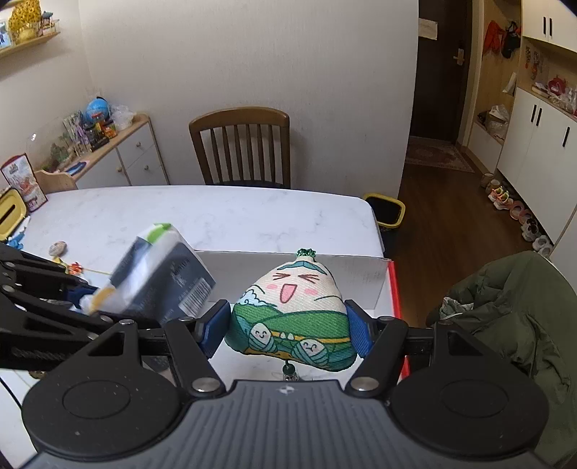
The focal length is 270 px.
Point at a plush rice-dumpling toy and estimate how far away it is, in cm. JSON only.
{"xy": [294, 307], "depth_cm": 12.4}
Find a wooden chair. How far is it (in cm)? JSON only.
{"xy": [242, 148], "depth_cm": 118.1}
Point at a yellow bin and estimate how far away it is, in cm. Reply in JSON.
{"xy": [386, 213], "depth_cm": 129.1}
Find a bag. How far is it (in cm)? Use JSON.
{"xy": [162, 285], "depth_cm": 16.8}
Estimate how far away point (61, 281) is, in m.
0.139
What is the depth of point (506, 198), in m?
1.568
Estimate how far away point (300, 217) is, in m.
0.530
